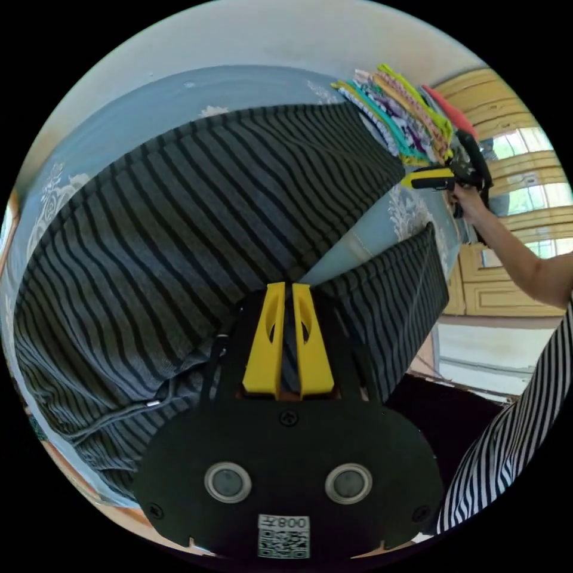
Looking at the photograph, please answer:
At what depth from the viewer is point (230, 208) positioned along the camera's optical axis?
13.9 centimetres

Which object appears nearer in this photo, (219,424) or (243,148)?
(219,424)

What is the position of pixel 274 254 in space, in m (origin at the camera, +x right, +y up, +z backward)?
(-0.014, 0.035, -0.153)

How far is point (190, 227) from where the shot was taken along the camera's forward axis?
0.407ft

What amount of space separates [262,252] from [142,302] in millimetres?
112

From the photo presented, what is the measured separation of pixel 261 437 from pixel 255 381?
2.5 centimetres

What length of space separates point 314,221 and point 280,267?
68 millimetres

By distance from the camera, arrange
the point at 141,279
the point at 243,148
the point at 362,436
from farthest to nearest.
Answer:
the point at 243,148 > the point at 141,279 > the point at 362,436

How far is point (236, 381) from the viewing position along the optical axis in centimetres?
6.3

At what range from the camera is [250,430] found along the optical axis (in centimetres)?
4.3

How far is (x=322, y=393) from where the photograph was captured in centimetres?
6.1

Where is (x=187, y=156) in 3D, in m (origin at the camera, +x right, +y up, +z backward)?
(-0.108, 0.144, -0.121)

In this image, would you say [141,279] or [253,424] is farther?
[141,279]

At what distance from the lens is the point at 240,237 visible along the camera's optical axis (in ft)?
0.466

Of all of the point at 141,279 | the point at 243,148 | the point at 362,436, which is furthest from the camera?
the point at 243,148

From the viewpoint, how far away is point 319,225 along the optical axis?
0.176 metres

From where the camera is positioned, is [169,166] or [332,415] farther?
[169,166]

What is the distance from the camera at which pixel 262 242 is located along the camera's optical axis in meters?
0.149

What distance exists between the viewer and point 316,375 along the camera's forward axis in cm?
6.6

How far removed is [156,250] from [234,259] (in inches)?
2.72

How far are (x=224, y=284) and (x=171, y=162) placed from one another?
0.147 metres

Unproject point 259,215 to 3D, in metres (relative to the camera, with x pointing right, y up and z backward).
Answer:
(-0.029, 0.074, -0.150)

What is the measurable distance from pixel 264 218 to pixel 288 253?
0.041 m
